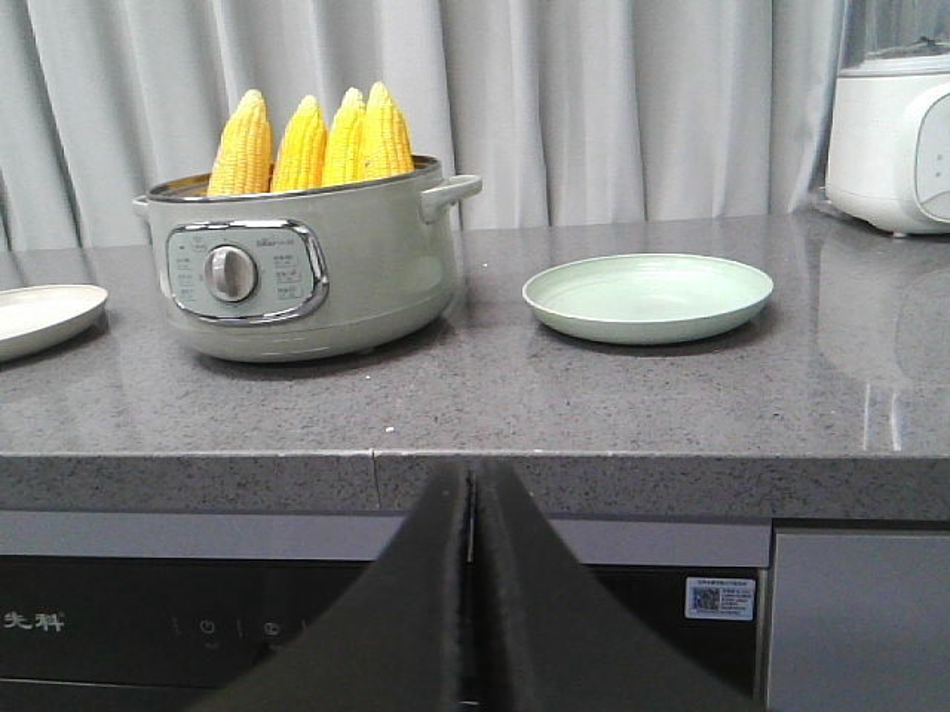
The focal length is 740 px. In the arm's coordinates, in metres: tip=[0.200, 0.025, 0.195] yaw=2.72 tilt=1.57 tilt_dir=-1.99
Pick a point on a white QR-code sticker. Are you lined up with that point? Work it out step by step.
White QR-code sticker: at (720, 598)
Where the gripper would land, going straight down: below the image
Offset right in the image ≈ 0.127 m
Offset up in the image ≈ 0.255 m
Image right, in the arm's axes = (cos(yaw), sin(yaw)) = (cos(2.72), sin(2.72)) = (-0.912, 0.409)
Image up, in the arm's axes = (-sin(yaw), cos(yaw)) = (-0.409, -0.912)
Move = offset right × image right + offset up × image up = 0.127 × (-0.912, 0.409) + 0.255 × (-0.409, -0.912) = (-0.220, -0.181) m
New position = tip + move = (0.200, 0.025) + (-0.220, -0.181) = (-0.020, -0.156) m
Distance to move = √((-0.220)² + (-0.181)²) = 0.285 m
Lined up (within 0.02 m)? 0.285 ≥ 0.02, so no
